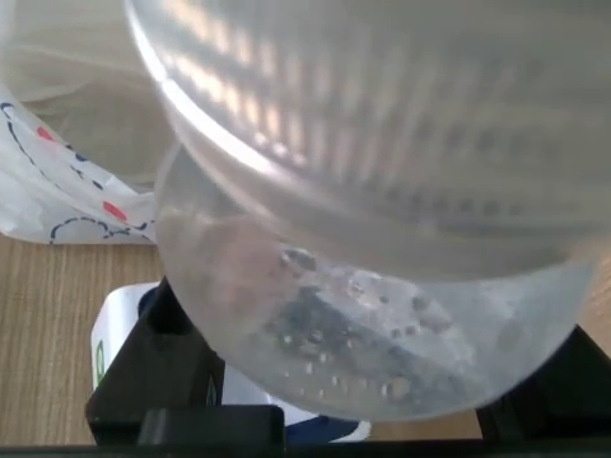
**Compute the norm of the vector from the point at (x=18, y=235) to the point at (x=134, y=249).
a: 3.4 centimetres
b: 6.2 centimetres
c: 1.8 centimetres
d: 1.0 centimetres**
b

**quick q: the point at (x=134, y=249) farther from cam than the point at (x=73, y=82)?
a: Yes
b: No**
b

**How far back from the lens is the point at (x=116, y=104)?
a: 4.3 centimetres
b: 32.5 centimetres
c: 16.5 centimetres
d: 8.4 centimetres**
b

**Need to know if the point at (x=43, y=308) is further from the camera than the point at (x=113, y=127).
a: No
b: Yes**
a

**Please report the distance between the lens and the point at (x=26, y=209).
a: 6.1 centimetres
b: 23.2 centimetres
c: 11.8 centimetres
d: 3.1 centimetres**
b

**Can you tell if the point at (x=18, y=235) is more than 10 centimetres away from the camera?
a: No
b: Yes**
b

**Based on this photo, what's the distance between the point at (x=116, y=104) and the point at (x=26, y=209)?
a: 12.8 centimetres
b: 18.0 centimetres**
a

